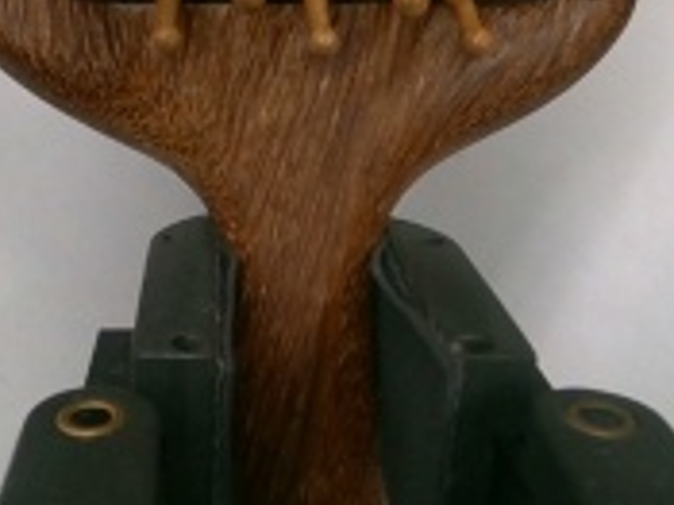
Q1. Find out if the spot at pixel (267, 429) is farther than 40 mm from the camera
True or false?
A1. True.

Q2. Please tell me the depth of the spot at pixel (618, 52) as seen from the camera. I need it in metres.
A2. 0.172 m.

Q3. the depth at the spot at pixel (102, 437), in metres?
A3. 0.065 m.

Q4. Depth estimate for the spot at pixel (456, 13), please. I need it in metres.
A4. 0.085 m.

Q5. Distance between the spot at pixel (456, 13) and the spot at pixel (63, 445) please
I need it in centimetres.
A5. 5.5 cm.

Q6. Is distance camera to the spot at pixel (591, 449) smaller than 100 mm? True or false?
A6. True.

